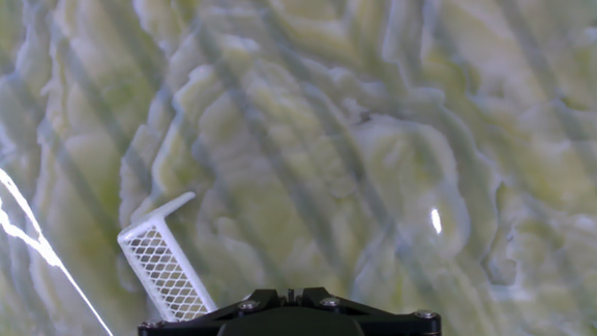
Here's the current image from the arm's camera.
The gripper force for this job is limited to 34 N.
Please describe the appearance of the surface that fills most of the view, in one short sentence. The surface has a glossy, marbled pattern in green, yellow, white and grey tones.
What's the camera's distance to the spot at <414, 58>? 28 cm
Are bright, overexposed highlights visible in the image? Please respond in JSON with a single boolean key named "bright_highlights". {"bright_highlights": true}
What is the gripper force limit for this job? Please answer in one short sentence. The gripper force limit is 34 N.
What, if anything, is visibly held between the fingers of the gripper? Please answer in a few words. Nothing visible
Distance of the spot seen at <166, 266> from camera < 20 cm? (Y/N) N
